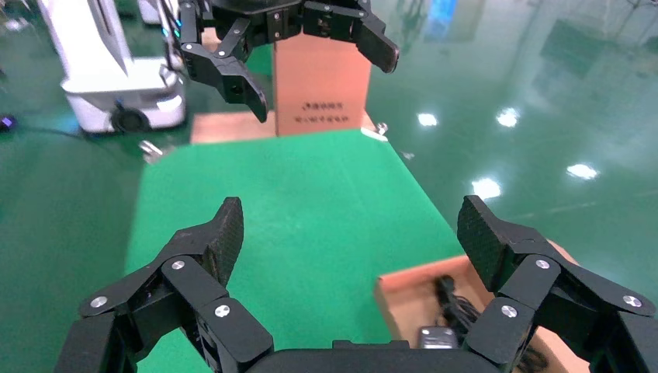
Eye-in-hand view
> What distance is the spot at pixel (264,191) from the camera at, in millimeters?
685 mm
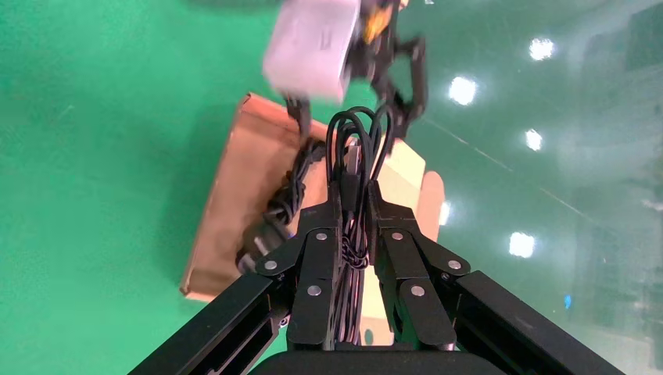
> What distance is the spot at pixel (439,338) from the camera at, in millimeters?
74 mm
